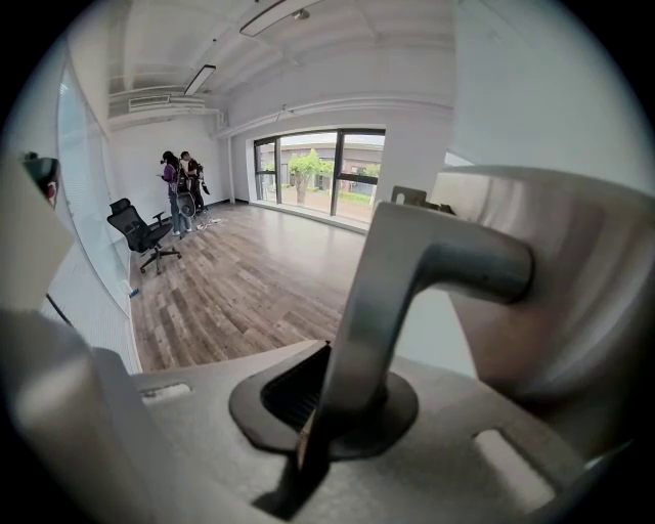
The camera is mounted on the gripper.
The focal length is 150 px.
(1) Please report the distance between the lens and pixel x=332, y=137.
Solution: ~250.4 cm
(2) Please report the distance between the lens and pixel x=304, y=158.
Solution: ~301.4 cm
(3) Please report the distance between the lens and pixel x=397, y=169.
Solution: ~198.8 cm
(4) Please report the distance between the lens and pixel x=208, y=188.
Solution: ~364.1 cm
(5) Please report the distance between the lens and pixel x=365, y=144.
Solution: ~225.4 cm
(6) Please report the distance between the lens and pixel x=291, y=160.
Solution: ~320.2 cm
